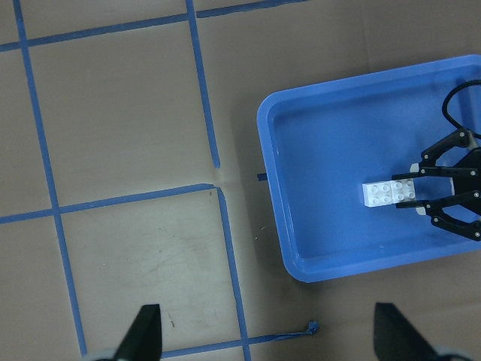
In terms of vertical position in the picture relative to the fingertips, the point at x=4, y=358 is further down.
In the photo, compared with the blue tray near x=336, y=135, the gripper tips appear lower.
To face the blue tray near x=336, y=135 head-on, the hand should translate 121 millimetres to the right and 85 millimetres up.
